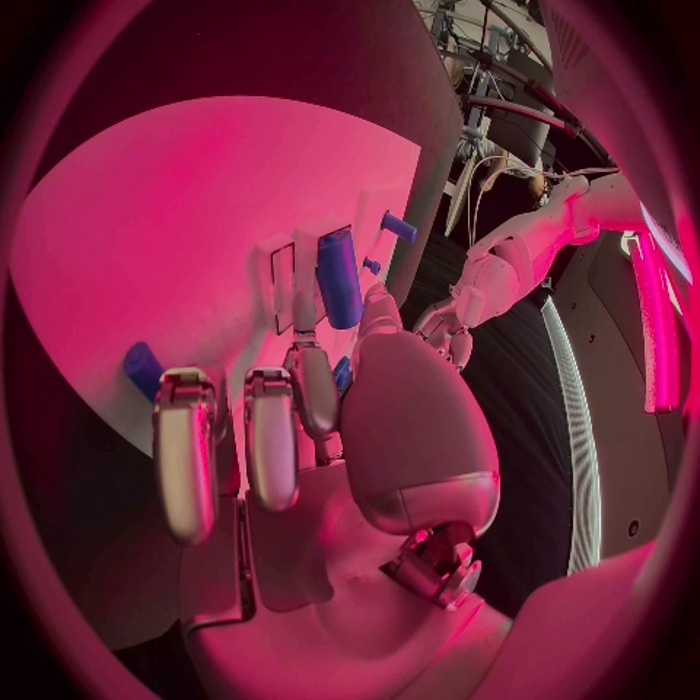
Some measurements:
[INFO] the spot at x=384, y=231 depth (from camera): 23.2 cm
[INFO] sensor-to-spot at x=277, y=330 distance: 13.6 cm
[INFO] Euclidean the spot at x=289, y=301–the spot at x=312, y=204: 5.7 cm
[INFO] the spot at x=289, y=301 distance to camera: 13.2 cm
